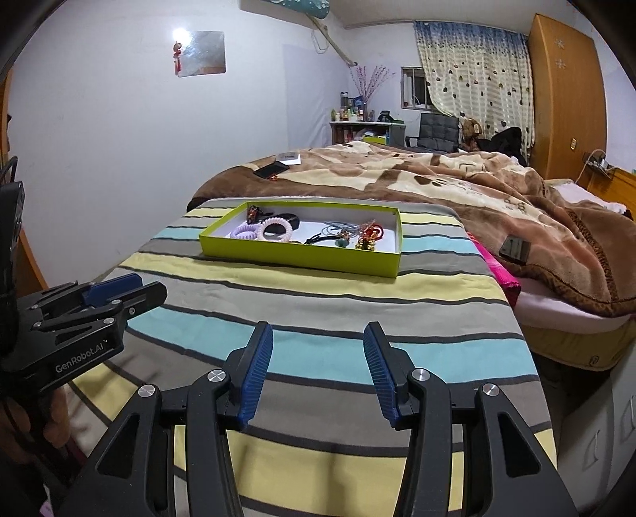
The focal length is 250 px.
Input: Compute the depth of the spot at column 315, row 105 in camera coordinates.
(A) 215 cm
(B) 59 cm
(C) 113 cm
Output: (A)
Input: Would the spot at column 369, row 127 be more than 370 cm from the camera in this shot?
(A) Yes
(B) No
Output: (B)
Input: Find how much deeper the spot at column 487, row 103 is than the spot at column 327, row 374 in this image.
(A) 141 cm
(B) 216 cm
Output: (A)
